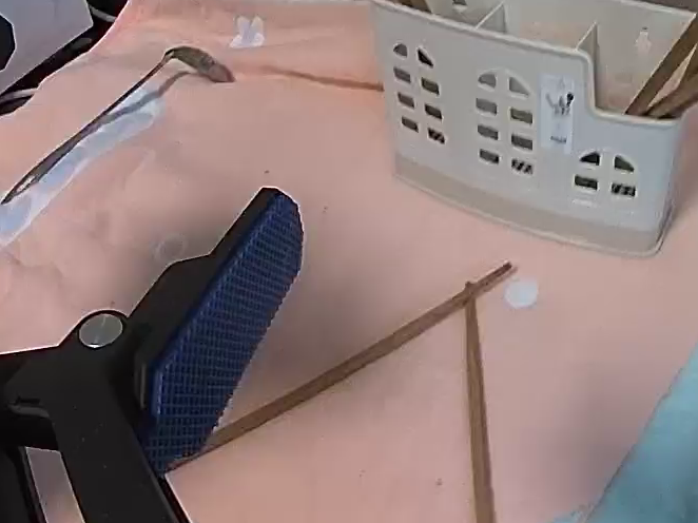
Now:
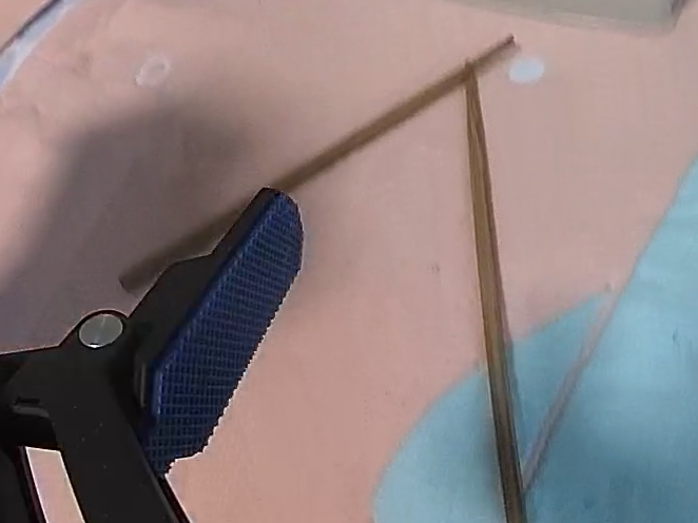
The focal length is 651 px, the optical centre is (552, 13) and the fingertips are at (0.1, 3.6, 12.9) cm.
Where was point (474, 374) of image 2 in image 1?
out of view
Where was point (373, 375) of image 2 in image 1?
out of view
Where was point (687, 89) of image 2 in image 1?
[666, 320]
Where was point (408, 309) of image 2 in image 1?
[413, 516]
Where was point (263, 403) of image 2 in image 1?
out of view
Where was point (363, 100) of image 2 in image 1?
[370, 312]
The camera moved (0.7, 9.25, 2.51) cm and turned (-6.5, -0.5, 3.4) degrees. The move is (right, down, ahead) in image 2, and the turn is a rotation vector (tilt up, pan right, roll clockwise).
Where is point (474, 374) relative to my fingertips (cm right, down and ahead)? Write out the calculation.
Match in image 1: out of view, so can't triangulate
Depth ≈ 20.4 cm
Right of the camera ≈ -2.7 cm
Down from the camera ≈ 12.8 cm
From the fingertips = (right, down, depth) − fingertips = (-2.7, 12.8, 20.4) − (0.1, 3.6, 12.9) = (-2.8, 9.2, 7.5) cm
If I closed now, would that point be between the fingertips? no
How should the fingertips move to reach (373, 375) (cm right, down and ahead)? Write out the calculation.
Match in image 1: out of view, so can't triangulate
Depth ≈ 20.3 cm
Right of the camera ≈ -6.5 cm
Down from the camera ≈ 13.1 cm
From the fingertips = (right, down, depth) − fingertips = (-6.5, 13.1, 20.3) − (0.1, 3.6, 12.9) = (-6.6, 9.5, 7.4) cm
If I closed now, would that point be between the fingertips? no
